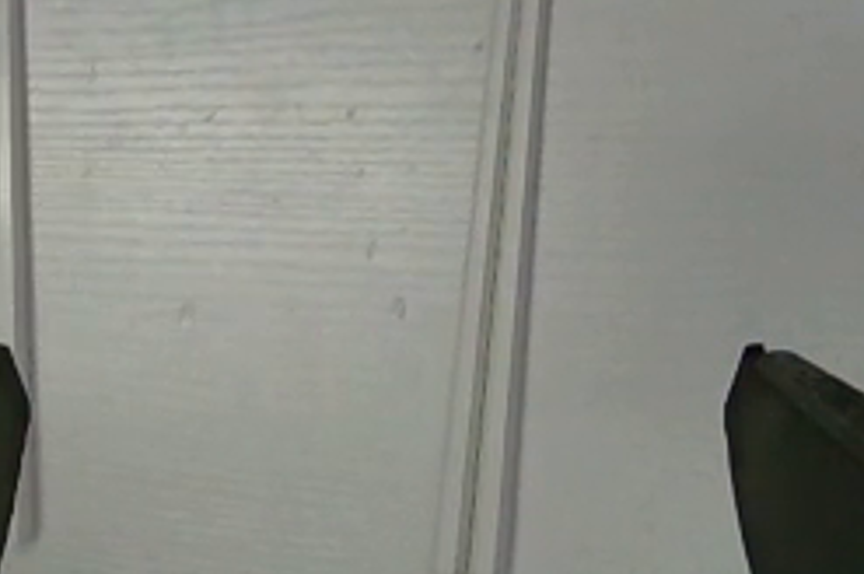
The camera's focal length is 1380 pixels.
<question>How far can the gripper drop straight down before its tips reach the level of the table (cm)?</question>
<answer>17.1</answer>
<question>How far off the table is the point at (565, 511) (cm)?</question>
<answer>0.0</answer>
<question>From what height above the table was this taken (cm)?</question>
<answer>31.7</answer>
